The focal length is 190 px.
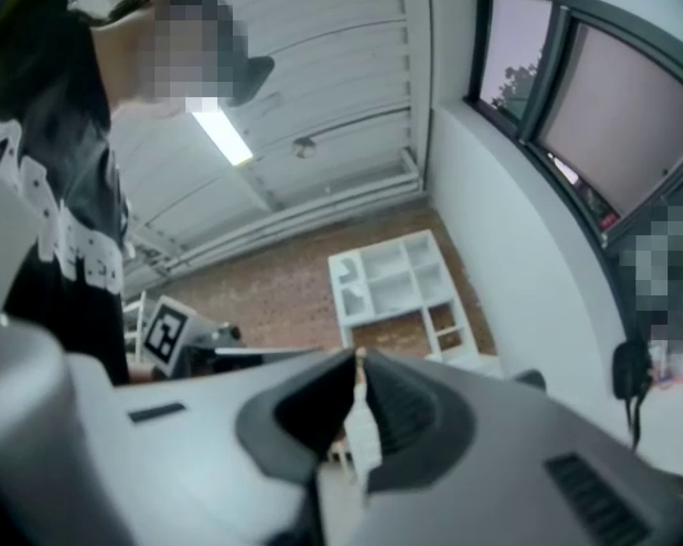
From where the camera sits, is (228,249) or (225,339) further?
(228,249)

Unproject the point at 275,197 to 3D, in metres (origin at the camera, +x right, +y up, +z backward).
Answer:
(-0.870, 0.964, -2.316)

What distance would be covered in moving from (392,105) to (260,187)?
1.697m

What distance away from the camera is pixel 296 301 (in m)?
2.185

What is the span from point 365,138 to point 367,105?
36.8cm

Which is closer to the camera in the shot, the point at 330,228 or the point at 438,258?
the point at 438,258

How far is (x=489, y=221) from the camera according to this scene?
114.1 cm

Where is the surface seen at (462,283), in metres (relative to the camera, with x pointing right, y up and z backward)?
(1.237, -0.126, -1.746)

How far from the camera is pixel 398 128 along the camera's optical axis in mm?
1654

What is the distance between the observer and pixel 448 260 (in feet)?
6.119

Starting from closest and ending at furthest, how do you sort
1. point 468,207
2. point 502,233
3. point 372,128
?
point 502,233 → point 468,207 → point 372,128

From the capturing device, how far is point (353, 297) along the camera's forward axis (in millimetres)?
1691

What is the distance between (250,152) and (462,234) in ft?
6.839

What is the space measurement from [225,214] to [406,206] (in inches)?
95.84

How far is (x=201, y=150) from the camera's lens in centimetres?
148.6

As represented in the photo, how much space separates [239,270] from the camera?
101.48 inches

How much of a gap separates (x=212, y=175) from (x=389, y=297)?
7.680 feet

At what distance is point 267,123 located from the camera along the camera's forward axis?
143.1 centimetres

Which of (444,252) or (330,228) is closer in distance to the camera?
(444,252)

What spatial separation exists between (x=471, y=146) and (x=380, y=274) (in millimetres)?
1388

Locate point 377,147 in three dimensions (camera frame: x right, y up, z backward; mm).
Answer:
(394, 1416, -1864)

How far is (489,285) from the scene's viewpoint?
139.4 cm

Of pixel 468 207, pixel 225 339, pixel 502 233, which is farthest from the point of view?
pixel 468 207
